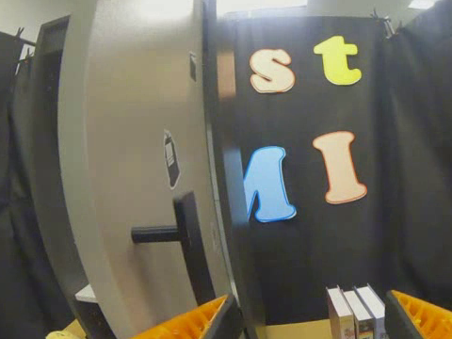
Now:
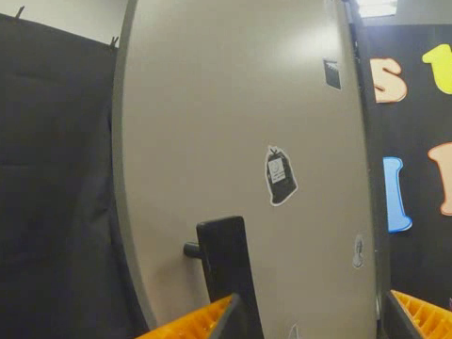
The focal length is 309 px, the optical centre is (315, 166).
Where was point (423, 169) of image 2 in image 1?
[306, 158]
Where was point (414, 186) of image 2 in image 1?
[298, 175]
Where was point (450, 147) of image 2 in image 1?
[335, 136]
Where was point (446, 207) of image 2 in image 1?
[331, 196]
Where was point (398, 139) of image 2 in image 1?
[282, 129]
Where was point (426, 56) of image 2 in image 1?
[317, 48]
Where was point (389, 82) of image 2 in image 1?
[277, 72]
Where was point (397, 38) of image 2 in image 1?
[291, 29]
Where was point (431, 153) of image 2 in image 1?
[316, 142]
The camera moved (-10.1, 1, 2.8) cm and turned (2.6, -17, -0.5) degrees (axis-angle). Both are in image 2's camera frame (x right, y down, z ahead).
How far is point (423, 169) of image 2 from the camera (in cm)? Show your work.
In image 1: (306, 158)
Lens distortion: too large to triangulate
Depth by eye: about 119.8 cm
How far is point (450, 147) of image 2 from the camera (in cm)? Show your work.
In image 1: (335, 136)
Lens distortion: too large to triangulate
Depth by eye: about 119.6 cm
